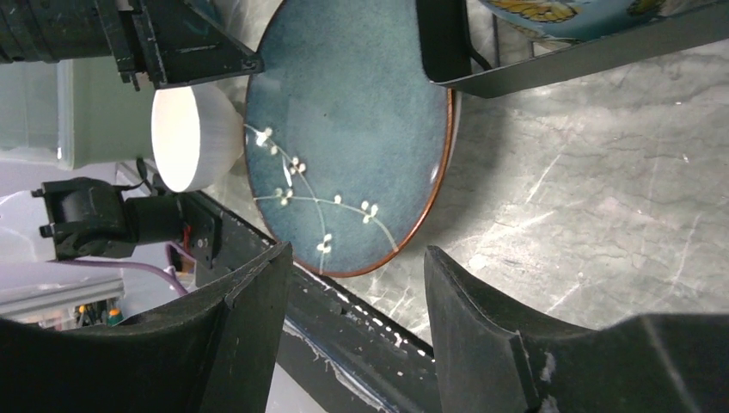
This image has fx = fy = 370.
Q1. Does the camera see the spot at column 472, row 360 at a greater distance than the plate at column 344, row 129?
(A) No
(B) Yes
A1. A

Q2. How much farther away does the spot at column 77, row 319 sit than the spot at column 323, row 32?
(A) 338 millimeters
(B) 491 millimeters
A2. B

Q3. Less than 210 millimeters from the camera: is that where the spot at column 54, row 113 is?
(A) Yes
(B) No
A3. B

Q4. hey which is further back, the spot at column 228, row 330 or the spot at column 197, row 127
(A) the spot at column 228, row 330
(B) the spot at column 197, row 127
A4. B

